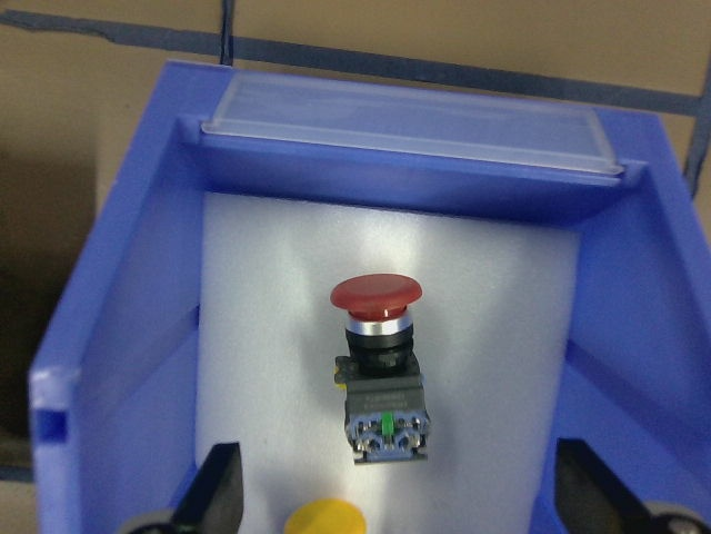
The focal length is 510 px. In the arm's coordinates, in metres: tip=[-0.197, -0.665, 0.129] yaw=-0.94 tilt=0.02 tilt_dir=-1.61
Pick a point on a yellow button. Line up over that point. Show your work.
Yellow button: at (327, 516)
Going straight down, the gripper lands at: (385, 397)
Gap right in the image ≈ -0.027 m
Gap up in the image ≈ -0.069 m
Image right, in the arm's axes = (cos(yaw), sin(yaw)) = (cos(-0.94), sin(-0.94)) = (0.590, -0.808)
Image up, in the arm's axes = (-sin(yaw), cos(yaw)) = (0.808, 0.590)
Move = gap right × image right + gap up × image up = -0.027 × (0.590, -0.808) + (-0.069) × (0.808, 0.590) = (-0.072, -0.019) m
Target = tip + move = (-0.197, -0.665) + (-0.072, -0.019) = (-0.269, -0.684) m
Distance to move = √((-0.072)² + (-0.019)²) = 0.074 m
Lined up before moving (within 0.02 m)? 0.074 ≥ 0.02, so no
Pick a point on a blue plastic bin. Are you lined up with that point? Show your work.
Blue plastic bin: at (112, 378)
Going straight down, the gripper lands at: (385, 397)
Gap right in the image ≈ -0.085 m
Gap up in the image ≈ 0.028 m
Image right, in the arm's axes = (cos(yaw), sin(yaw)) = (cos(-0.94), sin(-0.94)) = (0.590, -0.808)
Image up, in the arm's axes = (-sin(yaw), cos(yaw)) = (0.808, 0.590)
Move = gap right × image right + gap up × image up = -0.085 × (0.590, -0.808) + 0.028 × (0.808, 0.590) = (-0.028, 0.085) m
Target = tip + move = (-0.197, -0.665) + (-0.028, 0.085) = (-0.225, -0.580) m
Distance to move = √((-0.028)² + 0.085²) = 0.089 m
Lined up (within 0.02 m)? 0.089 ≥ 0.02, so no
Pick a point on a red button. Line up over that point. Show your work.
Red button: at (373, 297)
Going straight down, the gripper lands at: (385, 397)
Gap right in the image ≈ -0.004 m
Gap up in the image ≈ 0.042 m
Image right, in the arm's axes = (cos(yaw), sin(yaw)) = (cos(-0.94), sin(-0.94)) = (0.590, -0.808)
Image up, in the arm's axes = (-sin(yaw), cos(yaw)) = (0.808, 0.590)
Move = gap right × image right + gap up × image up = -0.004 × (0.590, -0.808) + 0.042 × (0.808, 0.590) = (0.032, 0.028) m
Target = tip + move = (-0.197, -0.665) + (0.032, 0.028) = (-0.165, -0.637) m
Distance to move = √(0.032² + 0.028²) = 0.043 m
Lined up before moving (within 0.02 m)? 0.043 ≥ 0.02, so no
